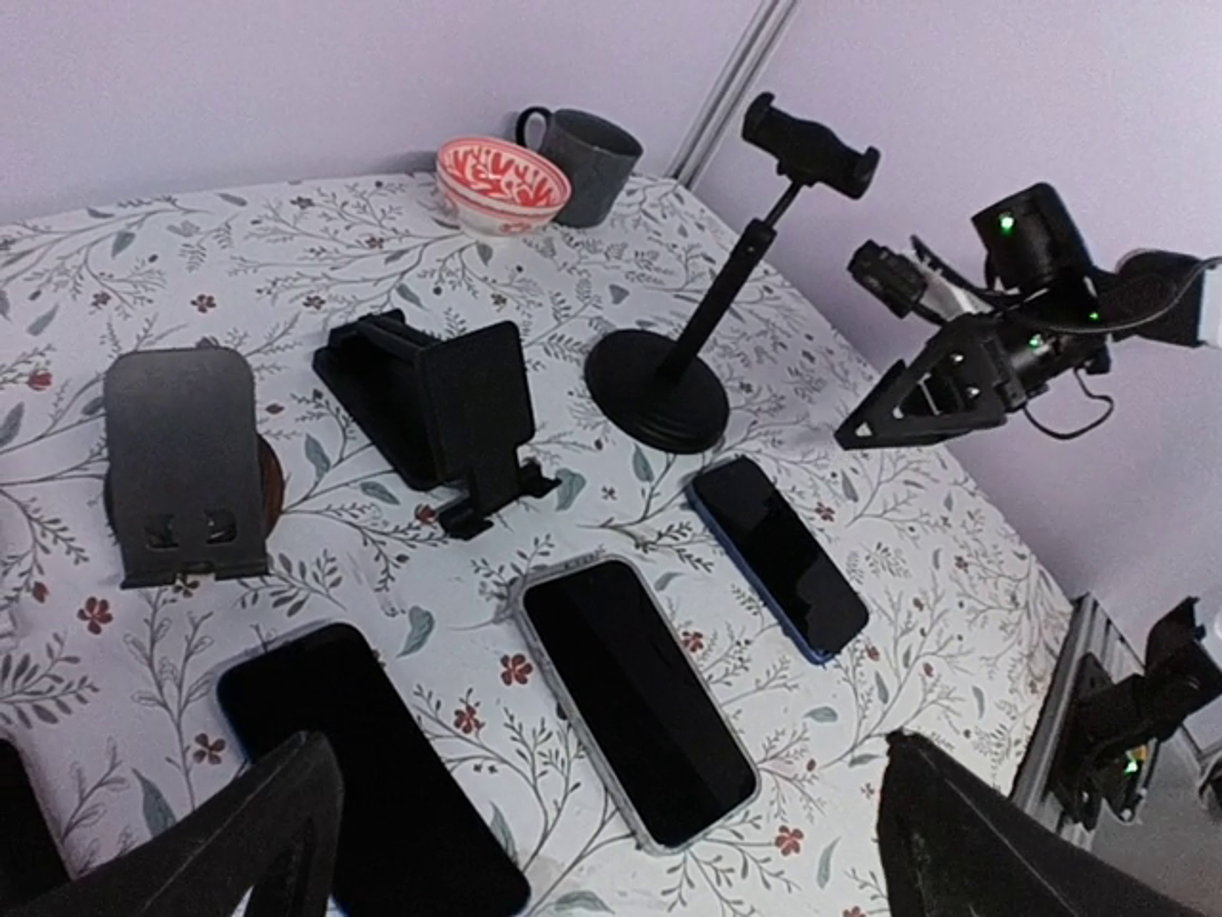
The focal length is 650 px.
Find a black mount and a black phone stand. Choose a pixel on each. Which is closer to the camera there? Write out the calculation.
Black mount: at (652, 383), depth: about 45.6 cm
Black phone stand: at (443, 405), depth: about 30.3 cm
Depths: 30.3 < 45.6
Closer: black phone stand
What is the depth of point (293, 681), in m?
0.237
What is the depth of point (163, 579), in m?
0.229
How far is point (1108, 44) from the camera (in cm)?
42.4
